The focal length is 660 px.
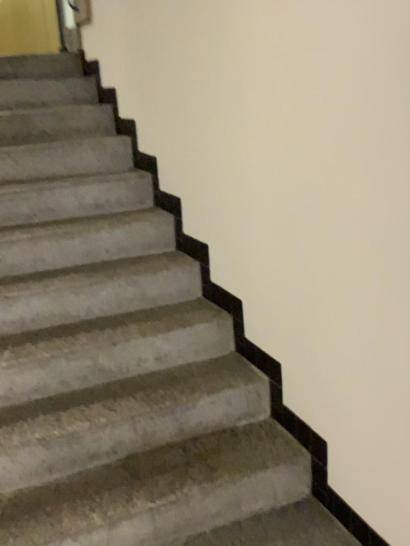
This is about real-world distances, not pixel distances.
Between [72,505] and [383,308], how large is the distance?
1.14 metres

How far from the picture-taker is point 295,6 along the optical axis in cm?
189

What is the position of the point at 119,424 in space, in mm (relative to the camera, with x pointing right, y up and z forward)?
(-297, -528, 2312)

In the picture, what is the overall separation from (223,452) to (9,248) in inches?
52.3

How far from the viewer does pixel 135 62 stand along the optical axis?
3298 mm

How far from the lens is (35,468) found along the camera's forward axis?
2.18 meters

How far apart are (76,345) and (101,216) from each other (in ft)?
2.85

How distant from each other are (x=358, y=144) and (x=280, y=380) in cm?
101

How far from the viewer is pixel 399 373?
1.73 meters

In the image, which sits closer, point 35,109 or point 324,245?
point 324,245

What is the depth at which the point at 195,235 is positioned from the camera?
115 inches

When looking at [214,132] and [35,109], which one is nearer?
[214,132]

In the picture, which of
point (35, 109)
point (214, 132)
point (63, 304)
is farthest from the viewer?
point (35, 109)

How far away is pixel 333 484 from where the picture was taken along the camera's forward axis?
2.15 m

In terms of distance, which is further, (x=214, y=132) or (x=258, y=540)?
(x=214, y=132)

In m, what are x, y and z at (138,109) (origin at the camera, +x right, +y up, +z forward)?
(-0.34, 0.83, 3.40)

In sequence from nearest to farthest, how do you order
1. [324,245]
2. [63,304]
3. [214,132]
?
1. [324,245]
2. [214,132]
3. [63,304]

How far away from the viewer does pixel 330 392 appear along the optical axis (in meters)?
2.08

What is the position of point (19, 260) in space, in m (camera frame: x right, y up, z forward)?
(-0.80, 0.05, 2.88)

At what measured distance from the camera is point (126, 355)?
258 cm

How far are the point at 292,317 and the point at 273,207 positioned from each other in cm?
38

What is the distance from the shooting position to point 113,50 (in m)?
3.58

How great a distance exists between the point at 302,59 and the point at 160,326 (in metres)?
1.25
